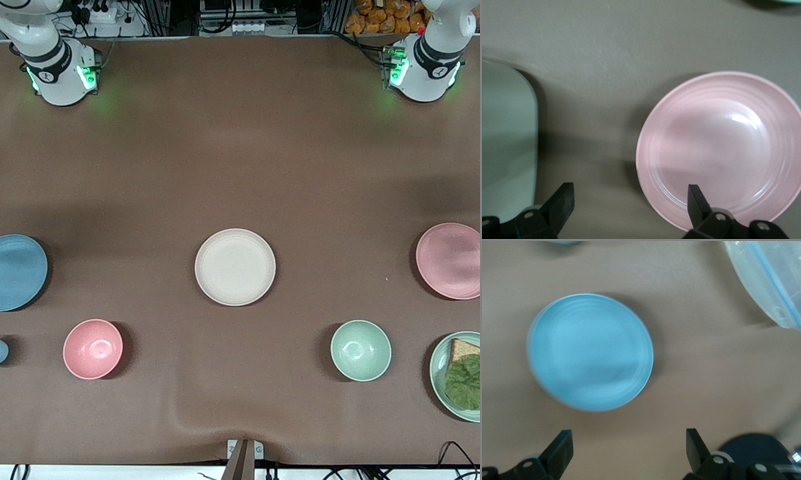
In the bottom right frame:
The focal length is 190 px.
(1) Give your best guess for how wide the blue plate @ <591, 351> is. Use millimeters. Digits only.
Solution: 214
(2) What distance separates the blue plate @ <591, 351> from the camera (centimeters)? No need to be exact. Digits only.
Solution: 33
